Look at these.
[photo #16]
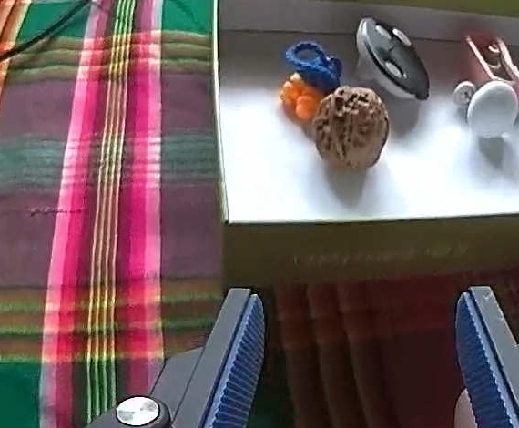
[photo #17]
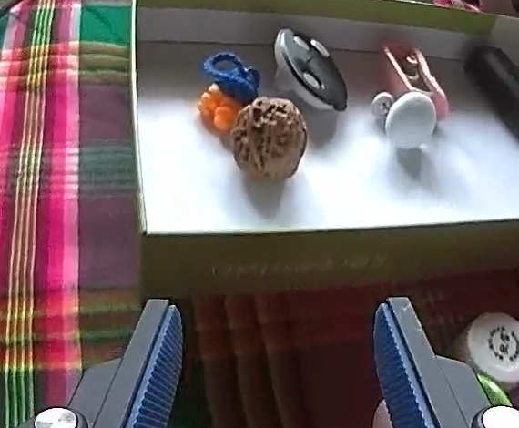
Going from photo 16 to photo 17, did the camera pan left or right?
Right
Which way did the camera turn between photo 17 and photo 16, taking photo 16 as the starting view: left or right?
Right
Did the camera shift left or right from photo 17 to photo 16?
Left
